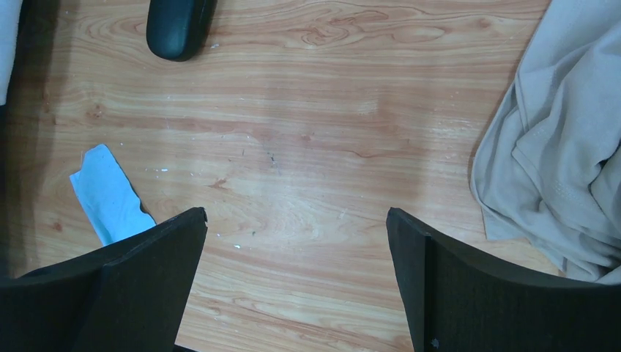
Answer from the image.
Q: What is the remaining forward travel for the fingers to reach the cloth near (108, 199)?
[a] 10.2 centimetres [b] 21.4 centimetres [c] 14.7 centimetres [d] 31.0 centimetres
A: c
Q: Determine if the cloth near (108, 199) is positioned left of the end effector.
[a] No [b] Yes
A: b
